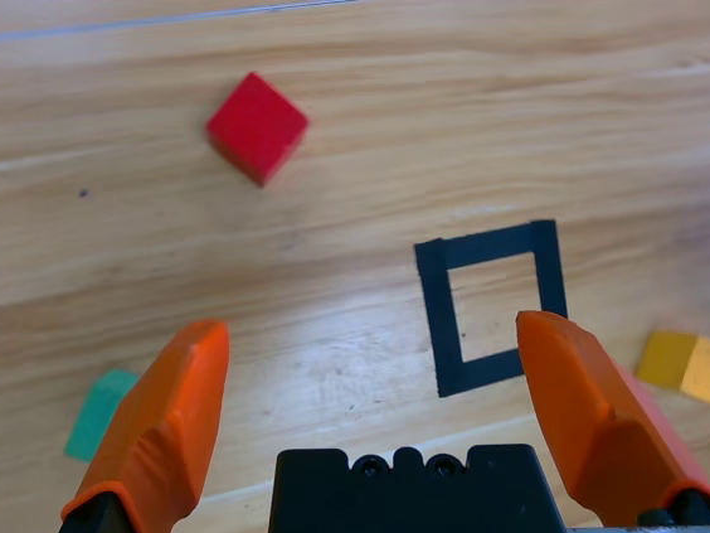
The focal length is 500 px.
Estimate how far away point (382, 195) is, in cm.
31.4
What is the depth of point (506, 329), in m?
0.336
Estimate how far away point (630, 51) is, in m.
0.337
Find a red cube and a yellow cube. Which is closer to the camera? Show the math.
Red cube: at (257, 129), depth ≈ 25.8 cm
Yellow cube: at (690, 364), depth ≈ 32.0 cm
Comparison: 25.8 < 32.0
Answer: red cube
